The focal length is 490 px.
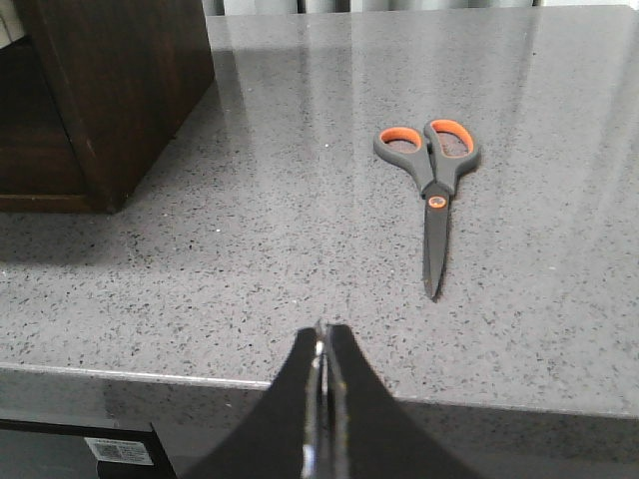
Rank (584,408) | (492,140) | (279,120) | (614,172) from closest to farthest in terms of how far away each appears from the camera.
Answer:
1. (584,408)
2. (614,172)
3. (492,140)
4. (279,120)

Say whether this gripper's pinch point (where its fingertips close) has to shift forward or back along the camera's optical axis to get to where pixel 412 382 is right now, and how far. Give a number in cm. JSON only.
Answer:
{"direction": "forward", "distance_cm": 10.7}

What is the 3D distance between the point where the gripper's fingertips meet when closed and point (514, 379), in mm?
140

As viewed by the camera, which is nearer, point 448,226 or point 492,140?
point 448,226

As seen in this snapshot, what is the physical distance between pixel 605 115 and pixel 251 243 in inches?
12.91

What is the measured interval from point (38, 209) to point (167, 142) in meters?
0.12

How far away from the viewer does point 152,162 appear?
391 millimetres

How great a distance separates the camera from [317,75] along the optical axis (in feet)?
1.77

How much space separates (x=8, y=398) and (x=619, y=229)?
36.1 centimetres

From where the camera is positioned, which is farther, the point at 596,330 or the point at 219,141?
the point at 219,141

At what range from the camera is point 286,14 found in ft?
2.44

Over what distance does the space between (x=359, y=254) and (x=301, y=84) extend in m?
0.29

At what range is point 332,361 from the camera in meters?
0.09

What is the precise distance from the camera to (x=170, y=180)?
37.6 centimetres

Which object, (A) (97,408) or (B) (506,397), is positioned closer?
(B) (506,397)

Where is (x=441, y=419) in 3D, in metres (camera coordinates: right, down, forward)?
(0.054, 0.086, 0.222)

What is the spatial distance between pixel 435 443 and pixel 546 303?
21.4 cm

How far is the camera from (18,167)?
31.7 centimetres

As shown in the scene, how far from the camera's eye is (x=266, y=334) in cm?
25.0

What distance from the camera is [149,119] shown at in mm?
385

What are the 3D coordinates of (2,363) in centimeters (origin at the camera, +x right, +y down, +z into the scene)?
(-16.0, 6.7, 24.6)

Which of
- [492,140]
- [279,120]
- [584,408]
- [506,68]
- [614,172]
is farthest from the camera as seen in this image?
[506,68]

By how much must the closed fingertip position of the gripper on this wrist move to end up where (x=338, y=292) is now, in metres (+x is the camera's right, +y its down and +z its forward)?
(0.008, 0.004, 0.154)

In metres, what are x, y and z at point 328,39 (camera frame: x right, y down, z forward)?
(0.007, -0.248, 0.641)

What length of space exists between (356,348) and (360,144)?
326 mm

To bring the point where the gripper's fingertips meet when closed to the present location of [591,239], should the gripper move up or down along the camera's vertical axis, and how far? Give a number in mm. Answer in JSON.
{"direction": "up", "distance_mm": 26}

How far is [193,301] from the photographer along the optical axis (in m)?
0.27
